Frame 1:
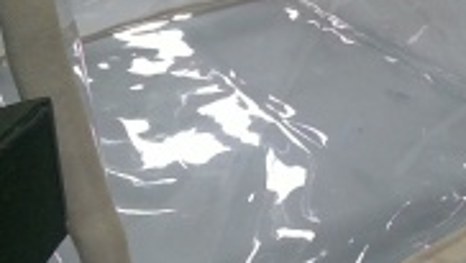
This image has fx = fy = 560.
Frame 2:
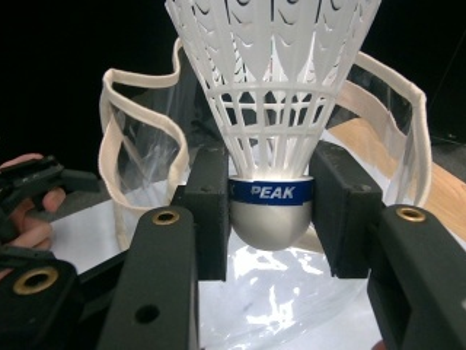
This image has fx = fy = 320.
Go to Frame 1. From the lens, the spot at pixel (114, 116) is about 0.275 m away.
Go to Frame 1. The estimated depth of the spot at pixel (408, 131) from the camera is 0.249 m.
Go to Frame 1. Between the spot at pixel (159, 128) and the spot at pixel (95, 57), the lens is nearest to the spot at pixel (159, 128).
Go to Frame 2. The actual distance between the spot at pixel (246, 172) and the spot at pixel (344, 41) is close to 0.043 m.
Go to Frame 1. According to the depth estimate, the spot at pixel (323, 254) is 0.194 m from the camera.
